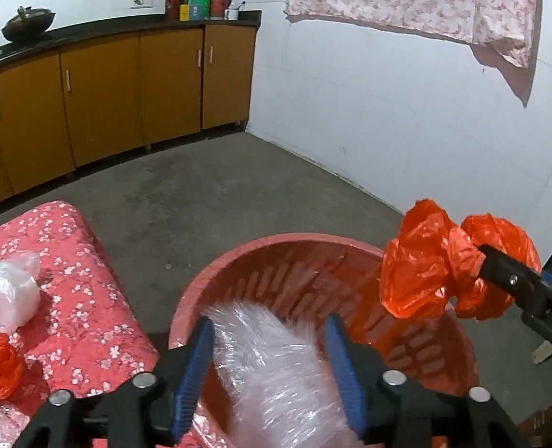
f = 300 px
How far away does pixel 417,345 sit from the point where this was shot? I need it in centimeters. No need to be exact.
29 cm
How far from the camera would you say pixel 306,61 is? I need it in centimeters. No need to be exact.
143 cm
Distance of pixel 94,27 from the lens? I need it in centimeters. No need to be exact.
130 cm
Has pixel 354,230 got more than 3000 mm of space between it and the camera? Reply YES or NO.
NO
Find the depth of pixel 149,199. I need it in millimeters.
1239 mm
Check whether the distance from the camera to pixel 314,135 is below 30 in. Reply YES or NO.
NO
